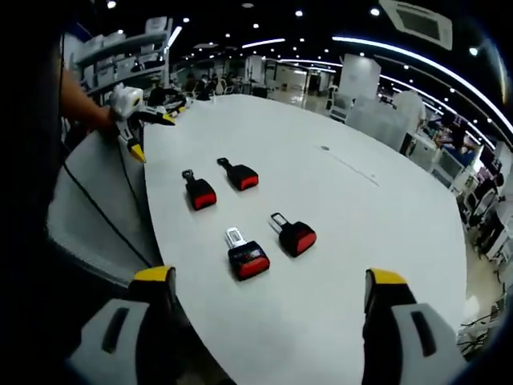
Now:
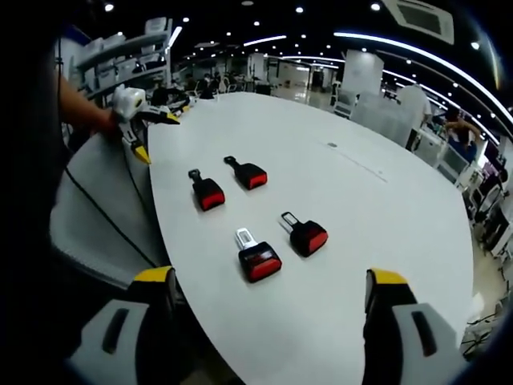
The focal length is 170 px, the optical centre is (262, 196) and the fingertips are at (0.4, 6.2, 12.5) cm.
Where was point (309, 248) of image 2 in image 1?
[298, 248]
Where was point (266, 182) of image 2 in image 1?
[257, 183]
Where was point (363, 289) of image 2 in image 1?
[362, 289]
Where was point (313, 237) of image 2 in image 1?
[301, 237]
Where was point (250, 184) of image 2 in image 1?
[242, 186]
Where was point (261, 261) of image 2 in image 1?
[250, 259]
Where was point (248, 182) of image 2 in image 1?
[239, 183]
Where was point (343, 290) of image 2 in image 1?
[331, 290]
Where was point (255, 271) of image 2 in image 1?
[244, 269]
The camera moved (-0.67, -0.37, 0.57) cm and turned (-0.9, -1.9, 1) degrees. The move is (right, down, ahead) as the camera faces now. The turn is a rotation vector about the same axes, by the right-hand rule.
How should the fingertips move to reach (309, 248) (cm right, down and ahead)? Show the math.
Match in image 1: (298, 248)
Lens distortion: small
Without the rotation = (298, 248) rotated by (0.9, 1.9, -1) degrees = (305, 245)
Parallax in x = 305 - 309 = -4 px, too small to triangulate
Depth ≈ 24.1 cm
Right of the camera ≈ 7.2 cm
Down from the camera ≈ 7.8 cm
Offset = (right, down, depth) - fingertips = (7.2, 7.8, 24.1) - (0.4, 6.2, 12.5) = (6.8, 1.6, 11.6) cm
Between the fingers? no
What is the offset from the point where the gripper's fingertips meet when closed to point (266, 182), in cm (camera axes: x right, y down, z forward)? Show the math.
Match in image 1: (257, 183)
Lens distortion: small
Without the rotation = (257, 183) rotated by (0.9, 1.9, -1) degrees = (262, 180)
Parallax in x = 262 - 266 = -4 px, too small to triangulate
Depth ≈ 37.8 cm
Right of the camera = (x - centre x) × depth / focal length = (266 - 262) × 37.8 / 170 = 0.9 cm
Down from the camera = (y - centre y) × depth / focal length = (182 - 196) × 37.8 / 170 = -3.1 cm
Offset = (right, down, depth) - fingertips = (0.9, -3.1, 37.8) - (0.4, 6.2, 12.5) = (0.5, -9.3, 25.3) cm
Between the fingers? no
